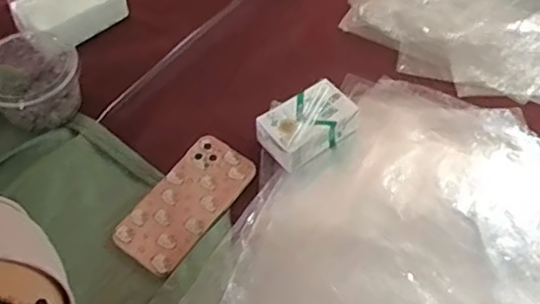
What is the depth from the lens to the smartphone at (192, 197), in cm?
62.6
